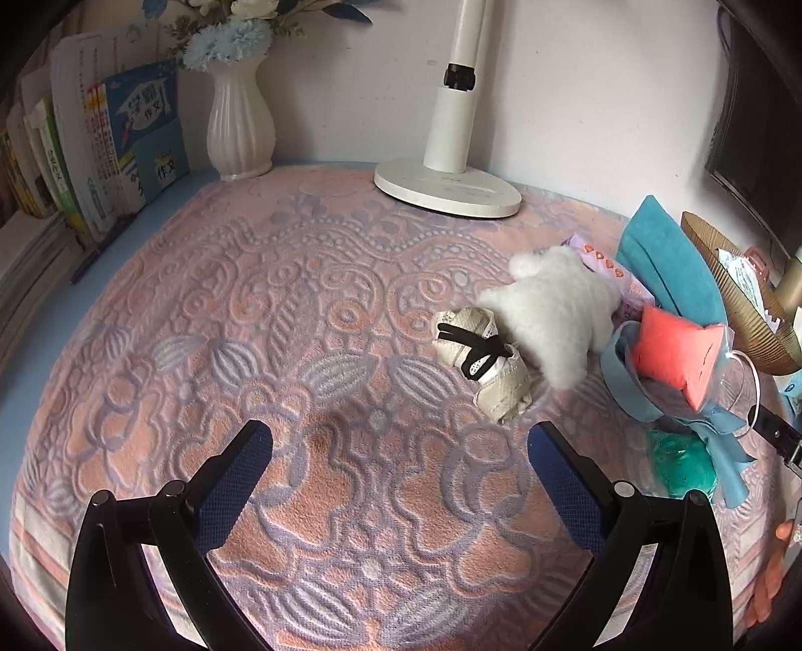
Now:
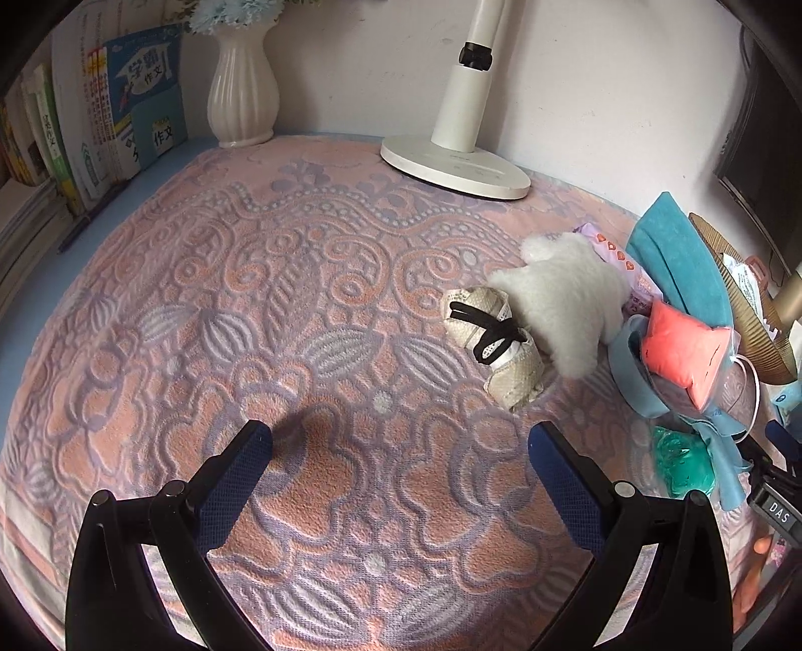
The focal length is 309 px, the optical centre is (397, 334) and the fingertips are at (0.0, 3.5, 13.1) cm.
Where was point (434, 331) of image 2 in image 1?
[426, 352]
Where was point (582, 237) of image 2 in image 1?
[569, 250]
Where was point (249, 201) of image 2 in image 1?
[250, 235]
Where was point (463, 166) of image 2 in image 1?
[454, 188]
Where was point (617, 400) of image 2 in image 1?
[611, 407]
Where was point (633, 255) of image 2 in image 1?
[622, 262]
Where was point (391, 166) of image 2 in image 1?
[384, 193]
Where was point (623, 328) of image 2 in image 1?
[613, 335]
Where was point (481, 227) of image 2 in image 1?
[473, 247]
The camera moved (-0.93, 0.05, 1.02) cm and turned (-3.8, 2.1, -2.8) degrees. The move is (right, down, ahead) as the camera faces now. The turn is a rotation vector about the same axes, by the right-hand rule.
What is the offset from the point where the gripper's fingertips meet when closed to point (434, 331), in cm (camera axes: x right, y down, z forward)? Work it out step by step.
Match in image 1: (426, 352)
Lens distortion: small
Without the rotation = (426, 352) rotated by (3.8, -2.1, 2.8) degrees = (414, 333)
Disparity in x = 414 - 434 = -20 px
Pixels from centre = 414 - 397 = 17 px
Depth = (focal length * move right - pixels from centre * move ahead) / disparity = (309 * (-0.93) - 17 * 1.02) / (-20) = (-287.37 - 17.34) / (-20) = -304.71 / (-20) = 15.2 cm
Right of the camera = (x - centre x) * depth / focal length = (434 - 397) * 15.2 / 309 = 1.8 cm
Down from the camera = (y - centre y) * depth / focal length = (331 - 334) * 15.2 / 309 = -0.1 cm
Offset = (right, down, depth) - fingertips = (1.8, -0.1, 15.2) - (0.0, 3.5, 13.1) = (1.8, -3.6, 2.1) cm
Would the fingertips close on that exact spot? no
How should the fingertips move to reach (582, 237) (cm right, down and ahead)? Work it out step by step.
Match in image 1: (569, 250)
Lens distortion: too large to triangulate
Estimated depth ~ 17.0 cm
Right of the camera ~ 12.2 cm
Down from the camera ~ -6.4 cm
Offset = (right, down, depth) - fingertips = (12.2, -6.4, 17.0) - (0.0, 3.5, 13.1) = (12.2, -9.9, 3.9) cm
Would the fingertips close on that exact spot? no
